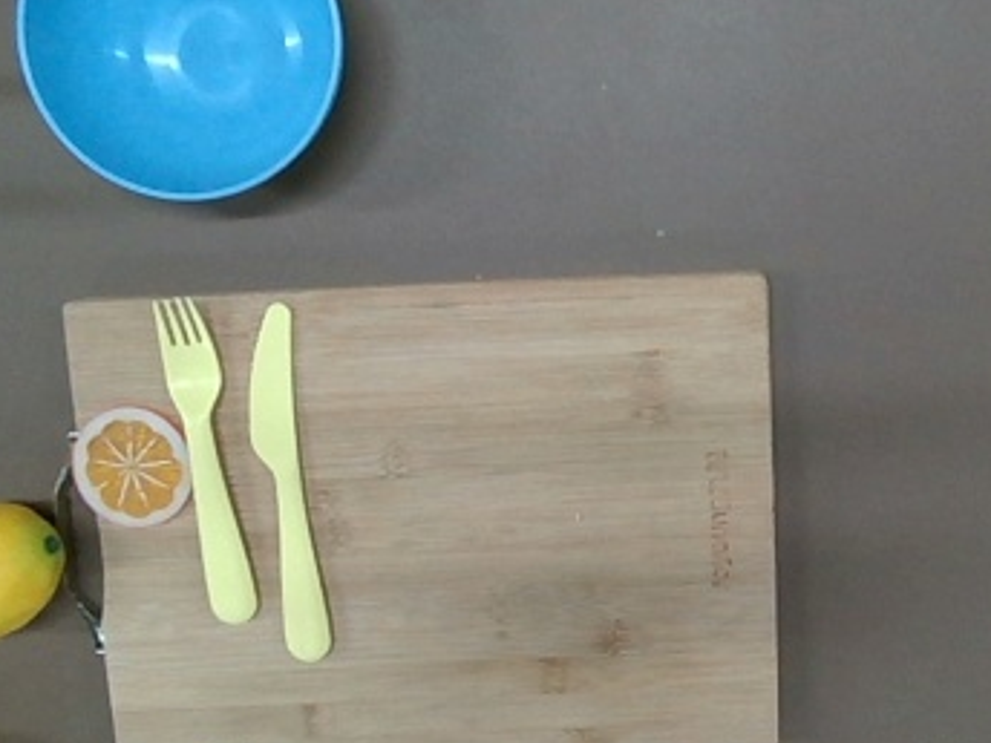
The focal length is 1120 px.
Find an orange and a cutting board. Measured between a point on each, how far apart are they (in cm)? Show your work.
Orange: pixel (131, 470), depth ≈ 52.6 cm
Cutting board: pixel (534, 456), depth ≈ 53.2 cm
Difference in the image plane ≈ 19.1 cm
Depth difference = 53.2 - 52.6 = 0.6 cm
Total distance = sqrt(difference in the image plane^2 + depth difference^2) = sqrt(19.1^2 + 0.6^2) = 19.1 cm
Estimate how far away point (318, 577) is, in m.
0.54
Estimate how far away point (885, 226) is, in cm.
53.4
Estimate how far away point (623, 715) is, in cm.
55.1
